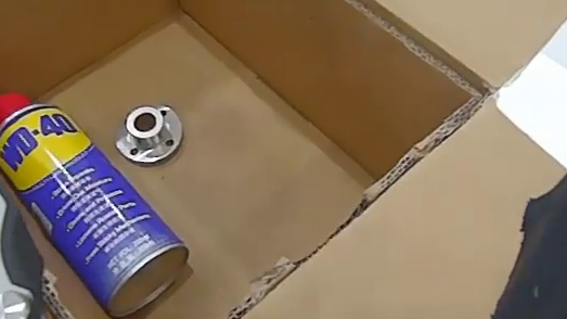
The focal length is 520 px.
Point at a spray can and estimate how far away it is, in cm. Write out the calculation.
Position in the image: (82, 205)
Endpoints: (42, 227), (115, 167)
Size in the image = √((115 - 42)² + (227 - 167)²) = 94 px
Physical size ≈ 6.0 cm
Distance from the camera = focal length · physical size / size in the image = 520 · 6.0 / 94 = 33.2 cm
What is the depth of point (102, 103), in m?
0.45
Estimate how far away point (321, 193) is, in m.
0.41
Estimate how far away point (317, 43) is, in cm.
36.3
